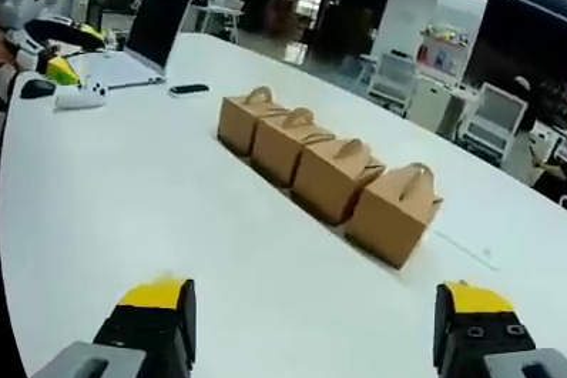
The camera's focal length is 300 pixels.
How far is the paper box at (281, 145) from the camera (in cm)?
51.9
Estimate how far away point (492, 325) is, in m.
0.070
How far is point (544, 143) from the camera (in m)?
2.344
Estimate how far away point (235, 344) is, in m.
0.223
